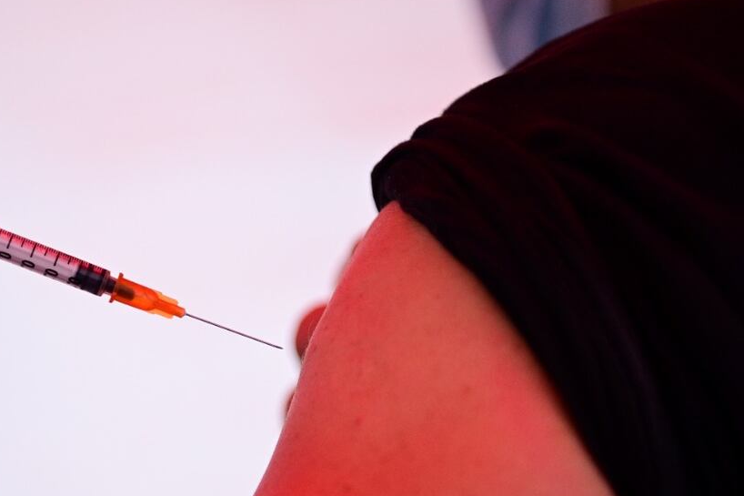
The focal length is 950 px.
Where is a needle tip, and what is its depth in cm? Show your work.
Location: (232, 330)
Edges: (185, 313), (281, 348)
Size in the image = sqrt((281 - 185)**2 + (348 - 313)**2) = 102 px
Actual size ~ 2.6 cm
Distance = focal length * actual size / size in the image = 950 * 2.6 / 102 = 24.2 cm
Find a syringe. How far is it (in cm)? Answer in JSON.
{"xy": [7, 246], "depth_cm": 20.7}
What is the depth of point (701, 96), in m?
0.12
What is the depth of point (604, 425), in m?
0.11
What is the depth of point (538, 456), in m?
0.11
